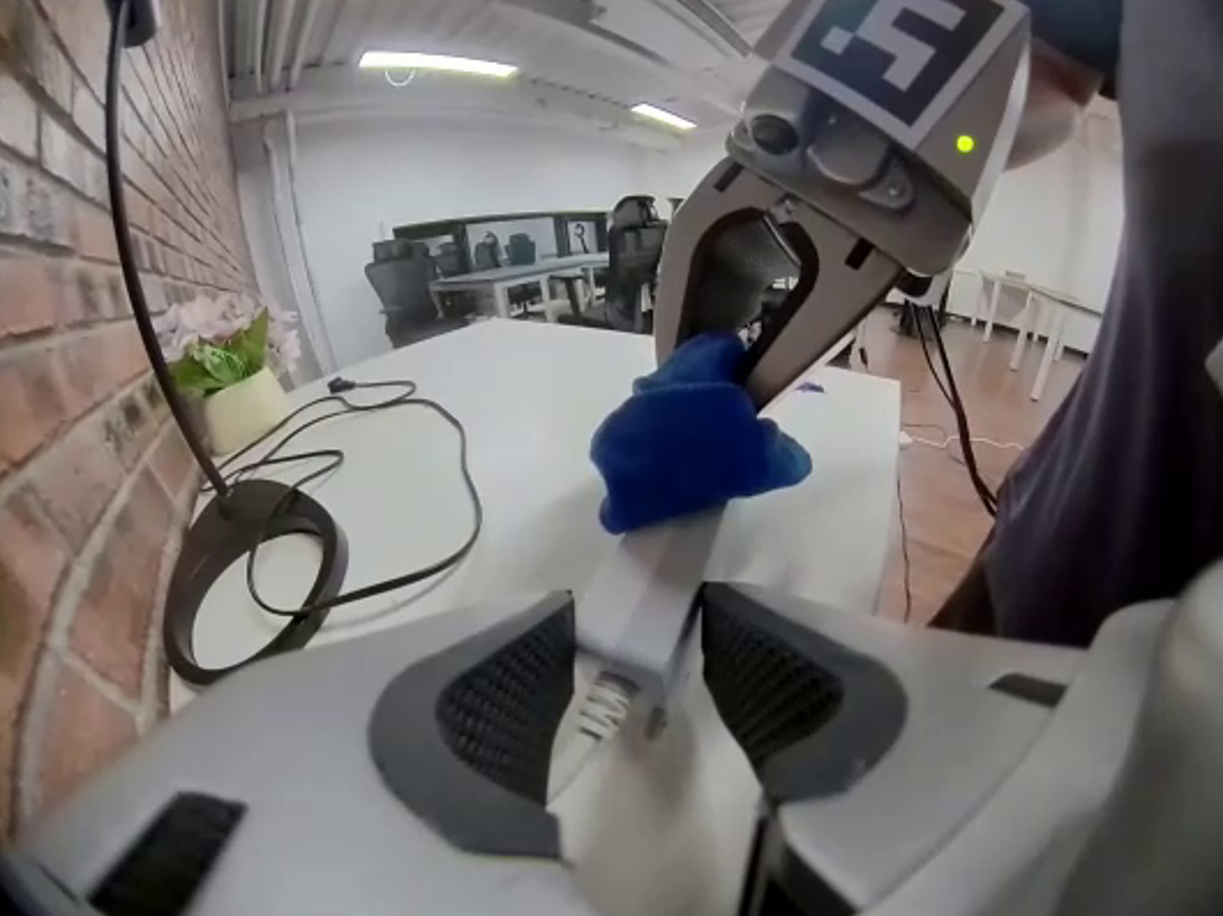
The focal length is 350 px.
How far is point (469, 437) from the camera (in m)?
0.296
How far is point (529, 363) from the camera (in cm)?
46.3
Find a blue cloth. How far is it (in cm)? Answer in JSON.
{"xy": [686, 446], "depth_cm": 11.4}
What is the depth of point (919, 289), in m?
0.113
